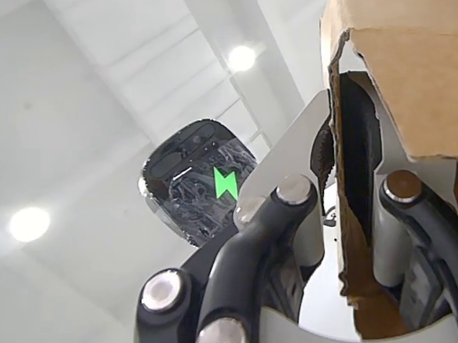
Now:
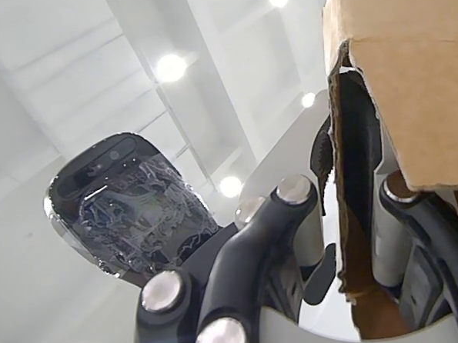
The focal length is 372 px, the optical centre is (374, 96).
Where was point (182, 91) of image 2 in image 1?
[253, 80]
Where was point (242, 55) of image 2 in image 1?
[307, 43]
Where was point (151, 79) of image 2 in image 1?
[225, 69]
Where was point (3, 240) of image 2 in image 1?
[104, 216]
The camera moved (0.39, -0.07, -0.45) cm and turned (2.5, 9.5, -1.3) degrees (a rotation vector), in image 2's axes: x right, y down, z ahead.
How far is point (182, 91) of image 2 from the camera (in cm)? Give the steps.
Match in image 1: (253, 80)
Lens distortion: small
Without the rotation = (253, 80) rotated by (-2.5, -9.5, 1.3) degrees = (181, 92)
Disparity in x = 181 - 182 = -1 px, too small to triangulate
Depth: about 418.9 cm
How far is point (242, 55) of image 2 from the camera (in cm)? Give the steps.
Match in image 1: (307, 43)
Lens distortion: small
Without the rotation = (307, 43) rotated by (-2.5, -9.5, 1.3) degrees = (242, 55)
Disparity in x = 242 - 242 = 0 px, too small to triangulate
Depth: about 439.5 cm
